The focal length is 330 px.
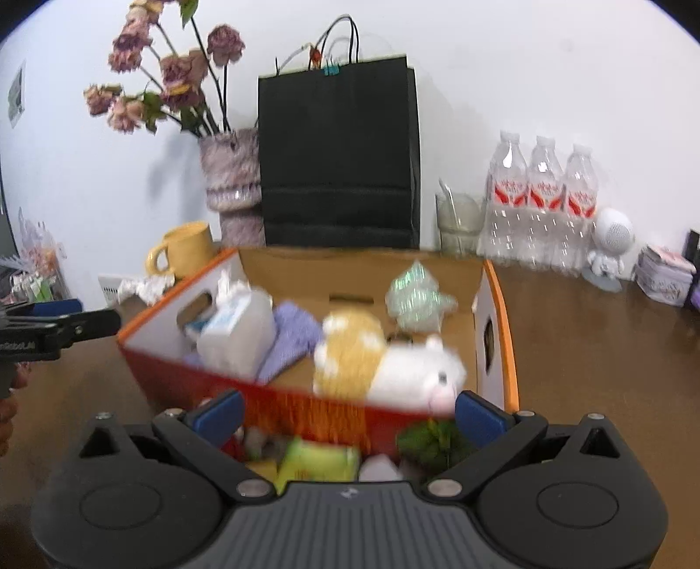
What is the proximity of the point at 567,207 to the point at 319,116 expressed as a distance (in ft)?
1.352

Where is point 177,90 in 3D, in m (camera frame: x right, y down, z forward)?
(-0.263, -0.339, 0.354)

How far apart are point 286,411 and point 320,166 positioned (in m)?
0.386

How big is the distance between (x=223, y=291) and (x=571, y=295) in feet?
1.616

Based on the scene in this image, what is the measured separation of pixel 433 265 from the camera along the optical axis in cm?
36.3

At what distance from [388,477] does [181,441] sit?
0.164 m

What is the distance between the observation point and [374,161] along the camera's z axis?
429 millimetres

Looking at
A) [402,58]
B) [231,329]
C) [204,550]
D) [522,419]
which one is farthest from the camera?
[402,58]

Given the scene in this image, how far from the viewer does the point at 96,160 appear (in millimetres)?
742

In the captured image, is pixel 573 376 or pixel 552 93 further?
pixel 552 93

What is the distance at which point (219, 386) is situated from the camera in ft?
0.712

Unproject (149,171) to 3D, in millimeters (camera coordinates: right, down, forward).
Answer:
(-552, -392, 702)

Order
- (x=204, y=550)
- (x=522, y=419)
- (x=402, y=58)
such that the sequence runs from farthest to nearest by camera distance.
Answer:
(x=402, y=58) → (x=522, y=419) → (x=204, y=550)

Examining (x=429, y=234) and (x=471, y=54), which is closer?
(x=471, y=54)

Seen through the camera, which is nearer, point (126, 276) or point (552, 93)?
point (552, 93)

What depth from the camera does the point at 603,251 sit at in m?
0.420

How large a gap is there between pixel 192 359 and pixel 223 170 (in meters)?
0.353

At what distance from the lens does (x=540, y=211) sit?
1.427 feet

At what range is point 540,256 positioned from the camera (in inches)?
19.24

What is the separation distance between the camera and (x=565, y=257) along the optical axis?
0.469m

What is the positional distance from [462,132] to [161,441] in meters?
0.568

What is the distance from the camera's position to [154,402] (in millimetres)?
278

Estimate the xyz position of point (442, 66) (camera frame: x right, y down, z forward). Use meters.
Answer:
(0.150, -0.410, 0.406)
